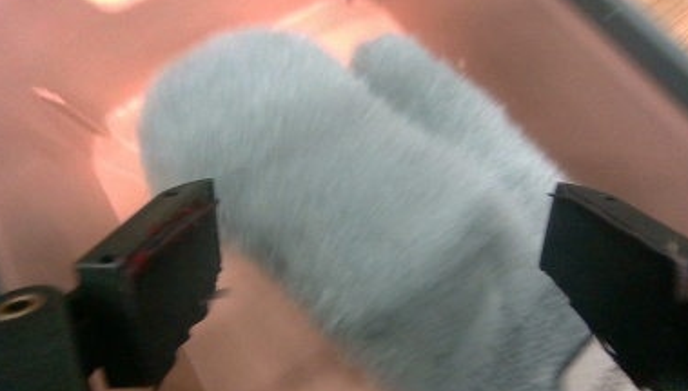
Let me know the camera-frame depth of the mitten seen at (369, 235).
Roughly 14.2 cm.
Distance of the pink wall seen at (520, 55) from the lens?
Roughly 15.6 cm.
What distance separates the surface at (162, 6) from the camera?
Roughly 17.1 cm.
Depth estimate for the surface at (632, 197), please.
Roughly 14.4 cm.
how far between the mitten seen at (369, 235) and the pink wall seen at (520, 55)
Roughly 9.4 cm.
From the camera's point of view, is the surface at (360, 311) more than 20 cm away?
No.
